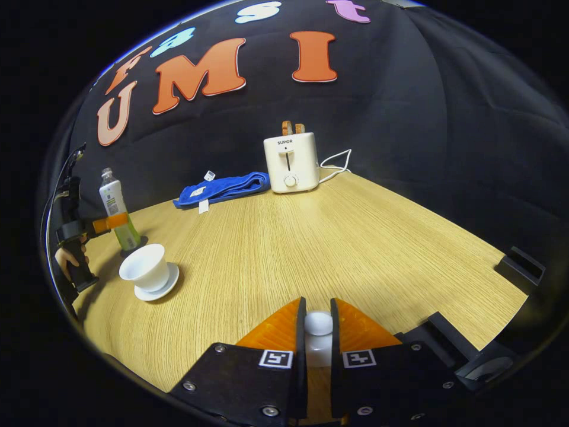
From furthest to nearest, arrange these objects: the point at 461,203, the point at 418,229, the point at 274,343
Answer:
the point at 461,203 → the point at 418,229 → the point at 274,343

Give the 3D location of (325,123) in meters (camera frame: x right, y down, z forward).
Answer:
(0.150, -0.416, 0.671)

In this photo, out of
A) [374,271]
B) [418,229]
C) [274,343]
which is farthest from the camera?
[418,229]

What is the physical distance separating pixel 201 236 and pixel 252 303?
23.3 cm

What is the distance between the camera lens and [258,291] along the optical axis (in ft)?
0.646

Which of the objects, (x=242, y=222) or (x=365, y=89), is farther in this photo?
(x=365, y=89)

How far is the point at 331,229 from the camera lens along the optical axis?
301 millimetres

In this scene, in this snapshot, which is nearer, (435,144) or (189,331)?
(189,331)

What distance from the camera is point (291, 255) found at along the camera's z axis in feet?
0.830

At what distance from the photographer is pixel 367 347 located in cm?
6.7

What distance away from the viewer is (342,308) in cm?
11.3

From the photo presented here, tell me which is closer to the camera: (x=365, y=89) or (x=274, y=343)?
(x=274, y=343)

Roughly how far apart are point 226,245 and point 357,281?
221 millimetres

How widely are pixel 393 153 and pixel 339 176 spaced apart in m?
0.311

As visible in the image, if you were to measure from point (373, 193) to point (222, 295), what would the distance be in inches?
15.99

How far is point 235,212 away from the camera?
1.495 feet

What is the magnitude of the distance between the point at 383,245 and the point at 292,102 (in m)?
0.660

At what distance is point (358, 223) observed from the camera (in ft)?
0.985

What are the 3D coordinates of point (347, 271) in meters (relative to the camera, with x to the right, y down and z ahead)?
(0.071, 0.077, 0.201)

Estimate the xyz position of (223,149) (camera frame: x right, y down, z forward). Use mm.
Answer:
(-241, -276, 667)

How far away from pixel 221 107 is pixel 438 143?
84.7 cm

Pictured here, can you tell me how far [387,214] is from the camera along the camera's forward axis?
312mm

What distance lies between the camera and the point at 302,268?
0.223 m
